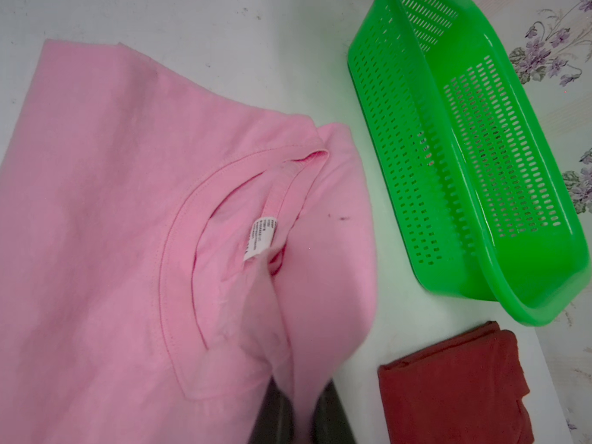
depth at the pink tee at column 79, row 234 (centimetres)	15.9
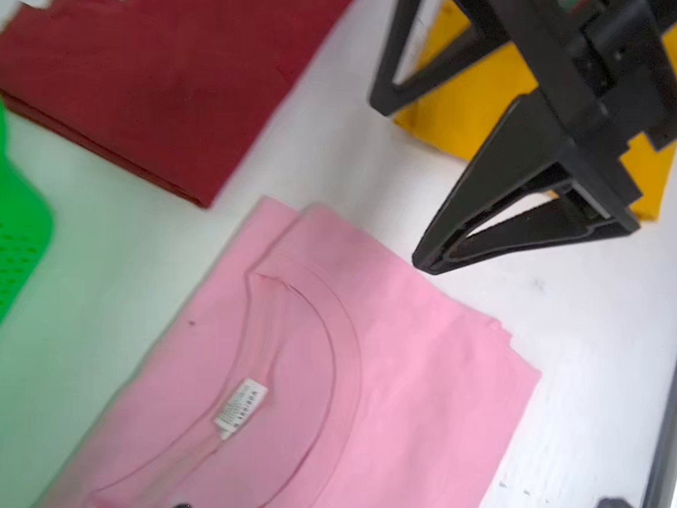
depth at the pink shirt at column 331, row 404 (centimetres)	26.3
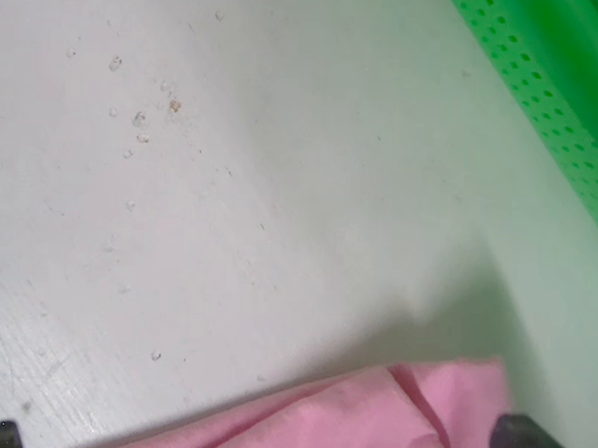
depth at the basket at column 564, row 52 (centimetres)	12.0
